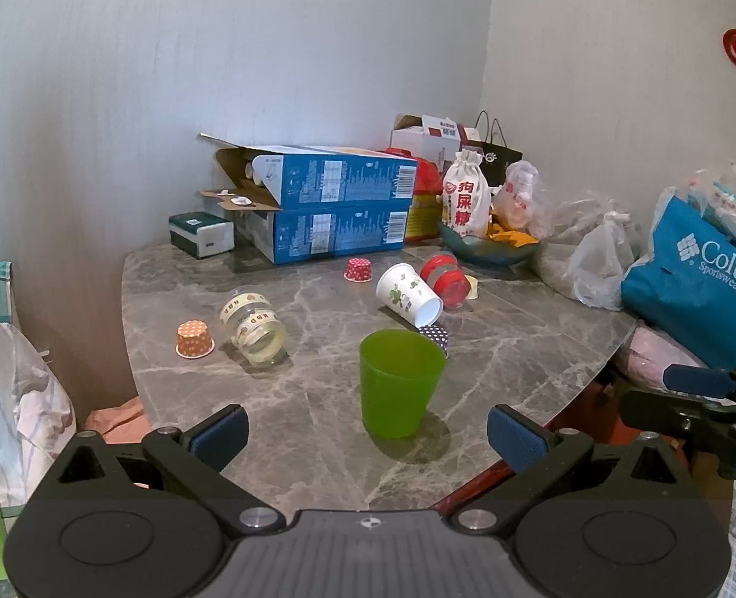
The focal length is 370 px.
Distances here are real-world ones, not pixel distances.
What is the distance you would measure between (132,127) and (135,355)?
0.510 m

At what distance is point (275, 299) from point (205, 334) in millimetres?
157

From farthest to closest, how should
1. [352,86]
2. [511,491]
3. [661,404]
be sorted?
[352,86], [661,404], [511,491]

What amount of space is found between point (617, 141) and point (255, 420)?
113.1cm

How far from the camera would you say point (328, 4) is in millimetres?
704

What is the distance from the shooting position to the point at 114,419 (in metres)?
0.658

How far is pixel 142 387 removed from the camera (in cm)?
33.8

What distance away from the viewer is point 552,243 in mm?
753

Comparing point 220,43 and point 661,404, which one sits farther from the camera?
point 220,43

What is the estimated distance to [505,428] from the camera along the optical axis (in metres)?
0.120

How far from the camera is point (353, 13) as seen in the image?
75.2cm

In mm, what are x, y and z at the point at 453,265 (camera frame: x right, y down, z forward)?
(135, -53, 580)

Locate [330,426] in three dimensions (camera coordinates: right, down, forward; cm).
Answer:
(-3.6, 11.9, 33.0)

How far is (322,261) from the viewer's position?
2.324 feet

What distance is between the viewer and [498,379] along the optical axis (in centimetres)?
42.2

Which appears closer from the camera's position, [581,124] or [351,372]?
[351,372]

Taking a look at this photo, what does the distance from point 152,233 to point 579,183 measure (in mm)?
1168

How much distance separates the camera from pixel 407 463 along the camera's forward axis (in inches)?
11.80

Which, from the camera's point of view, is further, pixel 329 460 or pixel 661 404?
pixel 329 460

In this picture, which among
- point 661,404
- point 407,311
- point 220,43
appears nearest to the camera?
point 661,404

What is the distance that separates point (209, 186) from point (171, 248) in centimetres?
16.4

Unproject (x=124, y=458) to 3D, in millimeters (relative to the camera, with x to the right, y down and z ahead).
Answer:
(-63, 40, 74)

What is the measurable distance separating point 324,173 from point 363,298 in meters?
0.243
